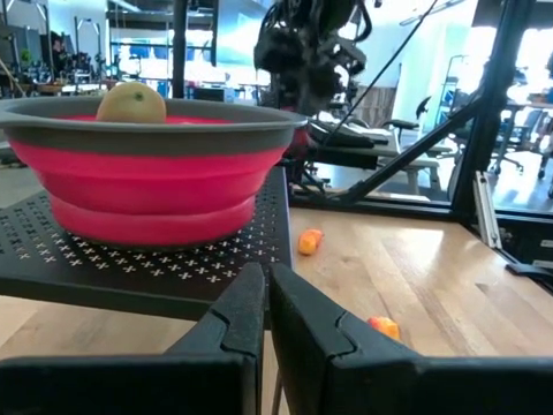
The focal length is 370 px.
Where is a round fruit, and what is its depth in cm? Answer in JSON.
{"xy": [134, 104], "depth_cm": 26.4}
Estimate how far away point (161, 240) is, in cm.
21.4
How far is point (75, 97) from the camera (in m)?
0.309
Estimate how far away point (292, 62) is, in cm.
49.8
